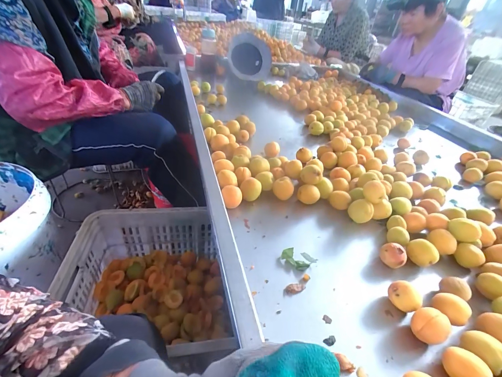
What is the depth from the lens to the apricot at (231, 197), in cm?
48.9
